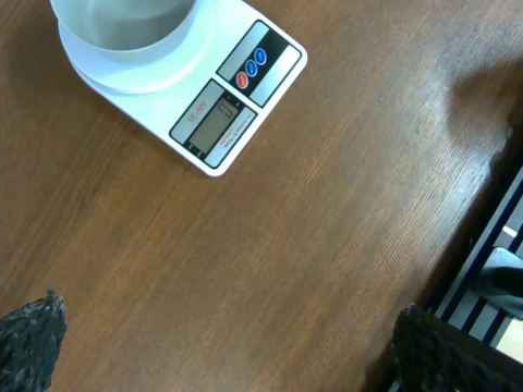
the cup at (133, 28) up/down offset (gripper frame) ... up: 6.9 centimetres
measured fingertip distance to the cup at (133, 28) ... 30.0 centimetres
